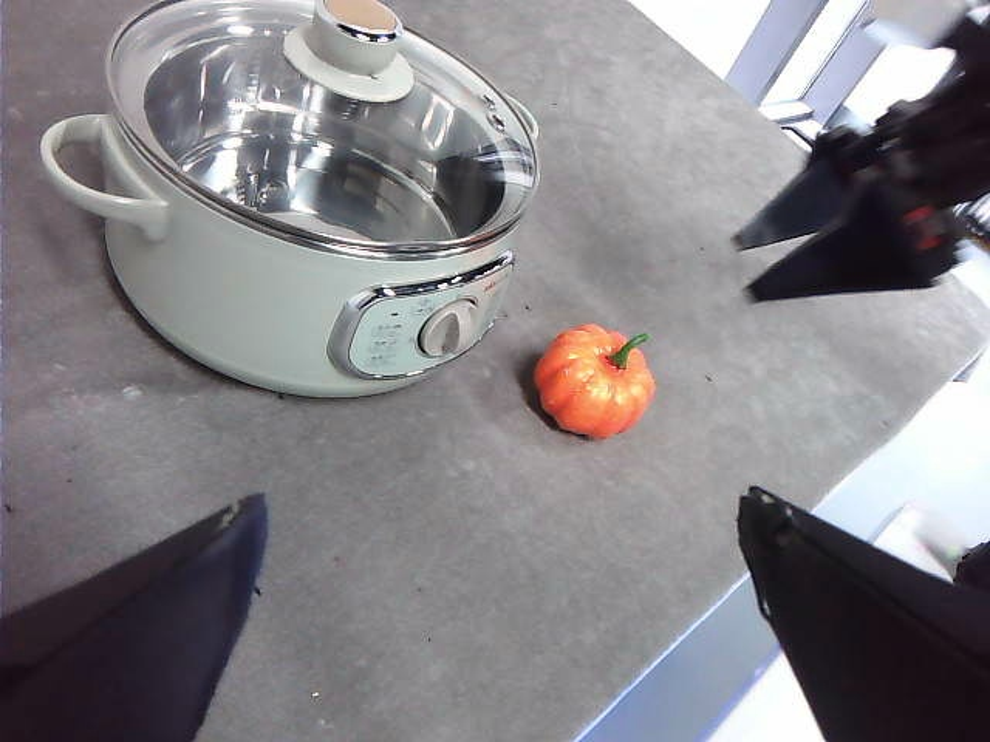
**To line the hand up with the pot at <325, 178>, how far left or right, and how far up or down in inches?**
Move 5.1 inches left and 1.0 inches up to align with the pot at <325, 178>.

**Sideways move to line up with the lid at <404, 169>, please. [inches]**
It's 2.9 inches left.

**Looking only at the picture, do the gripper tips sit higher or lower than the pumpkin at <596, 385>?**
The gripper tips are lower in the picture.

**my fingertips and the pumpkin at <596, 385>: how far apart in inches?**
Approximately 13.6 inches.

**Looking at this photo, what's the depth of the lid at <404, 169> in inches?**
Around 19.8 inches.

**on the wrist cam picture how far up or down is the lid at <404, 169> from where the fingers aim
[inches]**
Target offset 1.2 inches up.

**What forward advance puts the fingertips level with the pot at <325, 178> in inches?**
About 16.0 inches, forward only.

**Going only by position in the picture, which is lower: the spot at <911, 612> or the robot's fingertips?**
In the picture, the spot at <911, 612> appears lower than the robot's fingertips.

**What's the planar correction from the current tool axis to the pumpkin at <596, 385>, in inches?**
The in-plane displacement from the gripper axis to the pumpkin at <596, 385> amounts to 2.4 inches right and 4.1 inches down.

